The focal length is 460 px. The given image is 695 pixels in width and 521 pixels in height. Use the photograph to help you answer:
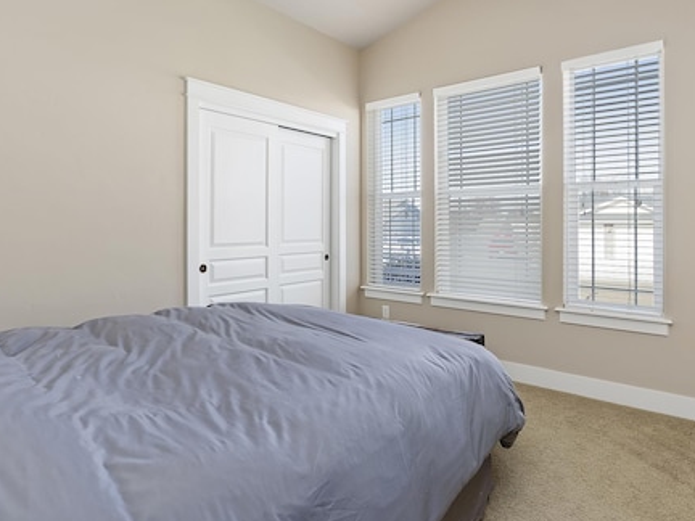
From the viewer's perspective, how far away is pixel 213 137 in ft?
10.2

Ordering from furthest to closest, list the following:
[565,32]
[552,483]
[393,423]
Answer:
[565,32], [552,483], [393,423]

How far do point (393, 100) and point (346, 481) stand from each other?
3515mm

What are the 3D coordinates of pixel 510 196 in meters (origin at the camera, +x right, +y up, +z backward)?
(1.21, 0.48, -3.50)

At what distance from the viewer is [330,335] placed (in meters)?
1.87

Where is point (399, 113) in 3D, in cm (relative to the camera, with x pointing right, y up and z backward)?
(46, 131, -405)

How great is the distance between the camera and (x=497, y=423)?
182 centimetres

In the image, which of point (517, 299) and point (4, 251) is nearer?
point (4, 251)

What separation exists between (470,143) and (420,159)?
0.44m

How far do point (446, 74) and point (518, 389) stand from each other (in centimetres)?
245

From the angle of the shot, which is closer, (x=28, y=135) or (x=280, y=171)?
(x=28, y=135)

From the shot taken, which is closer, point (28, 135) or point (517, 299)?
point (28, 135)

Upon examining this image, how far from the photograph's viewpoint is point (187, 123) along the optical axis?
115 inches

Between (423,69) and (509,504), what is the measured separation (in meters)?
3.16

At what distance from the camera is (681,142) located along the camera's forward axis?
9.18 feet

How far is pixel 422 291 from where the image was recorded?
396cm

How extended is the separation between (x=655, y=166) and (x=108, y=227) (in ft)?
10.8

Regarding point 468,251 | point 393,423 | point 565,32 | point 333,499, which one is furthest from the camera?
point 468,251

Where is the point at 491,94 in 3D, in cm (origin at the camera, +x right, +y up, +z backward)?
(109, 127, -351)

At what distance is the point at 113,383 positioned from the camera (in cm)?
129

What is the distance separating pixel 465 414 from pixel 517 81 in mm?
2644

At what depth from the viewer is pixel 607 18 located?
2.97 meters

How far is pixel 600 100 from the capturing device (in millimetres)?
3063
